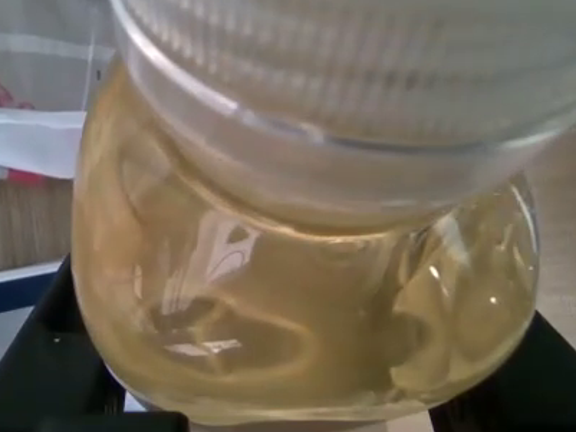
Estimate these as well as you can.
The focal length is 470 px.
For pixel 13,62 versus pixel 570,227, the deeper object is pixel 570,227.
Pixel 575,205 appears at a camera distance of 0.393 m.
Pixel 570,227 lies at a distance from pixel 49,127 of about 0.382 m.
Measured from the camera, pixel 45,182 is 0.229 m away.
